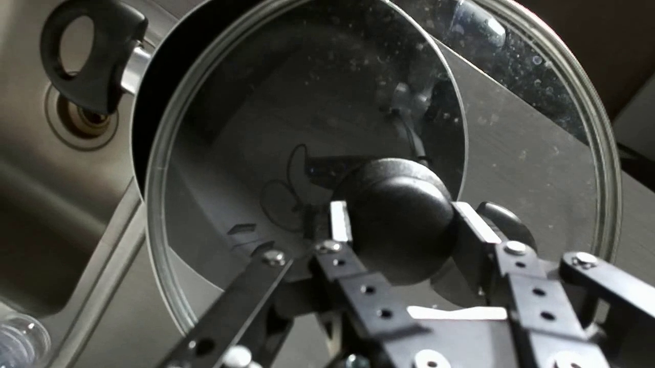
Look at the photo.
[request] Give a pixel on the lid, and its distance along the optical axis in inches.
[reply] <287, 101>, 8.3 inches
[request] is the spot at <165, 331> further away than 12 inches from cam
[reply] yes
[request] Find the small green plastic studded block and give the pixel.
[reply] no small green plastic studded block visible
